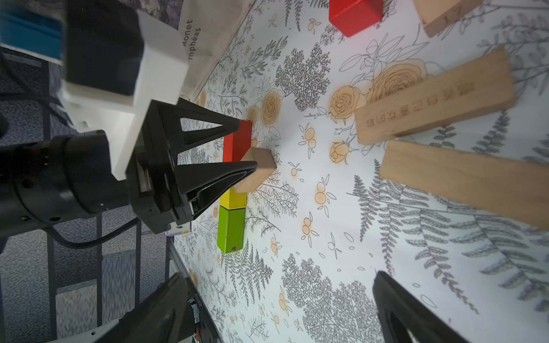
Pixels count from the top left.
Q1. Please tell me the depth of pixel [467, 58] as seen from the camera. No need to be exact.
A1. Roughly 11 cm.

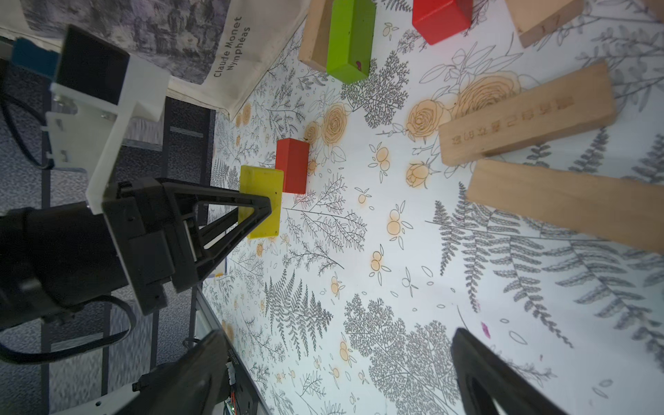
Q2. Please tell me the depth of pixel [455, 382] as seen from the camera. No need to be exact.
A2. Roughly 16 cm.

